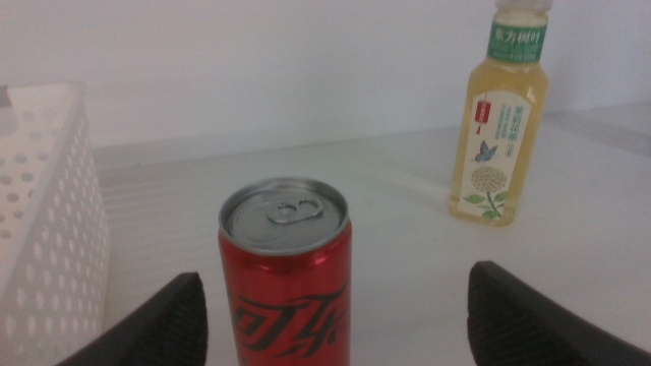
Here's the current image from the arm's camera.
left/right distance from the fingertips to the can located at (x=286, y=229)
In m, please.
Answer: left by 0.019
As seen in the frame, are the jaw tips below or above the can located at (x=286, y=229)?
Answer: below
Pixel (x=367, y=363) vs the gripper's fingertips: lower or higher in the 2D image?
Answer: lower
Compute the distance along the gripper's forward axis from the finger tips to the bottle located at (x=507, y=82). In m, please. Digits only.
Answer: 0.262
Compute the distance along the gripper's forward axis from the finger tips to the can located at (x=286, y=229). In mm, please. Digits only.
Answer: 60
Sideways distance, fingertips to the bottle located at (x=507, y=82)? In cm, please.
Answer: right by 13.8
